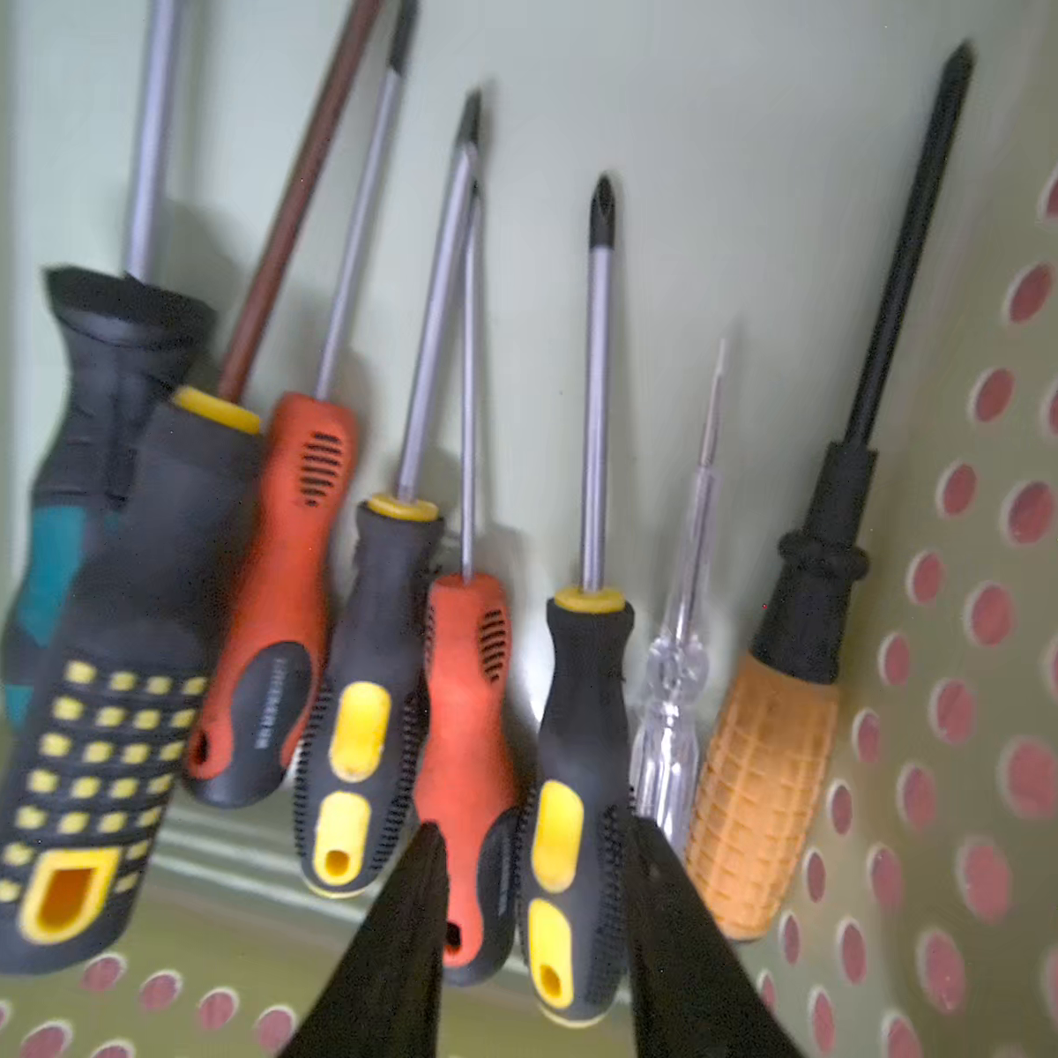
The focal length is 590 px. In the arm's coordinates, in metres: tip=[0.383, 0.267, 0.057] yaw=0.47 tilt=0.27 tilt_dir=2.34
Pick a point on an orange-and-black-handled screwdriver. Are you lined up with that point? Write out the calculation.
Orange-and-black-handled screwdriver: pixel (466, 780)
Where the gripper would land: (563, 771)
Gap right in the picture ≈ -0.021 m
Gap up in the picture ≈ -0.005 m
Picture right, in the arm's axes = (cos(yaw), sin(yaw)) = (cos(0.47), sin(0.47)) = (0.892, 0.453)
Picture up, in the arm's axes = (-sin(yaw), cos(yaw)) = (-0.453, 0.892)
Move = gap right × picture right + gap up × picture up = -0.021 × (0.892, 0.453) + (-0.005) × (-0.453, 0.892) = (-0.016, -0.014) m
Goal = tip + move = (0.383, 0.267) + (-0.016, -0.014) = (0.367, 0.253) m
Distance to move = √((-0.016)² + (-0.014)²) = 0.021 m
Lined up (within 0.02 m)? 0.021 ≥ 0.02, so no
